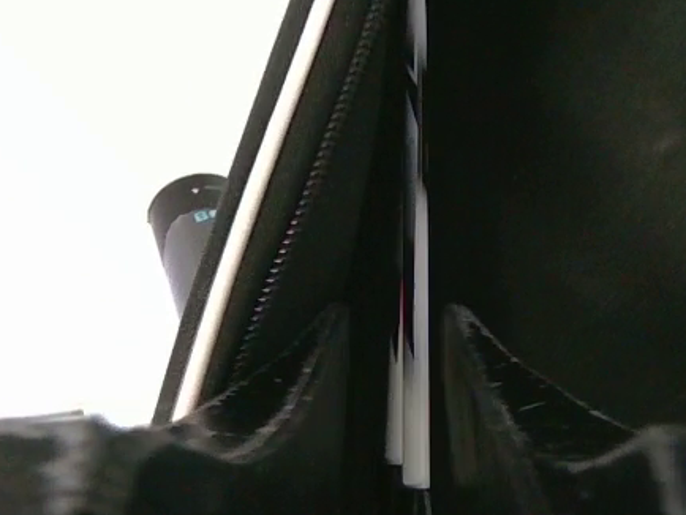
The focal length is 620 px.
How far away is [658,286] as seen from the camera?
0.573ft

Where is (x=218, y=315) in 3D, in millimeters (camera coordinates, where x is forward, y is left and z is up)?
(108, 21, -10)

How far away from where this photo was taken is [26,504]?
0.032 meters

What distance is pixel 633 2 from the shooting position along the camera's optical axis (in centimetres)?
19.0

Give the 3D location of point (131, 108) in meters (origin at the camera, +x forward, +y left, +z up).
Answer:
(0.557, 0.187, 0.133)

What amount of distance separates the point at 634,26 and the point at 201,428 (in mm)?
184

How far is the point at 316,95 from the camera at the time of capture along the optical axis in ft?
0.354

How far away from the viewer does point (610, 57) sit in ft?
0.619

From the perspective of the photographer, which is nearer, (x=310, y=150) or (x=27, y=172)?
(x=310, y=150)

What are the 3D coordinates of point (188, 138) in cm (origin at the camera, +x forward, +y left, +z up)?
(59.6, 14.7, 11.5)

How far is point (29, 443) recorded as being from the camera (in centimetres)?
3.5

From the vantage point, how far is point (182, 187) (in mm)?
442

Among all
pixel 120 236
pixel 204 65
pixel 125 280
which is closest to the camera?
pixel 204 65

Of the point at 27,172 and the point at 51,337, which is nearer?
the point at 27,172

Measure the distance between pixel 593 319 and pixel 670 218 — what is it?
0.039 meters

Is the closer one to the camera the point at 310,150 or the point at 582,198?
the point at 310,150

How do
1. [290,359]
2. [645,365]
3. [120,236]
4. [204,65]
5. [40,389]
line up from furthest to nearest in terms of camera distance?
[40,389] → [120,236] → [204,65] → [645,365] → [290,359]

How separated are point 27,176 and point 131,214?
4.27 inches

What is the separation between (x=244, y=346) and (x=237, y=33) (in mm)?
464

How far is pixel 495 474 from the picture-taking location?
62 mm

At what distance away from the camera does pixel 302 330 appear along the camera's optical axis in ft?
0.401

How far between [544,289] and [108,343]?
0.738m

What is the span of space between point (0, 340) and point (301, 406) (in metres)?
0.807
